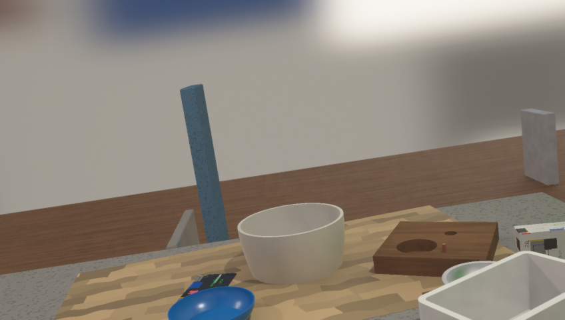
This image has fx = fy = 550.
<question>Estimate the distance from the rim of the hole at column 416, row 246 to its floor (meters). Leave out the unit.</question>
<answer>0.016</answer>
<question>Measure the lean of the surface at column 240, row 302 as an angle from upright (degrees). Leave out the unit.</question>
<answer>43</answer>
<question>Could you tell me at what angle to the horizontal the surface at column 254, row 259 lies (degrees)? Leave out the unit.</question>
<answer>82</answer>
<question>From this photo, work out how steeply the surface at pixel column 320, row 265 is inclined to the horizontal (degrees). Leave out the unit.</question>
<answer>79</answer>
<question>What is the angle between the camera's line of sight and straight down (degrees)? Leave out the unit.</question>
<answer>80</answer>
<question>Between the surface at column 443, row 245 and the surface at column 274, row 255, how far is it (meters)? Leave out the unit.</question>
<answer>0.199</answer>
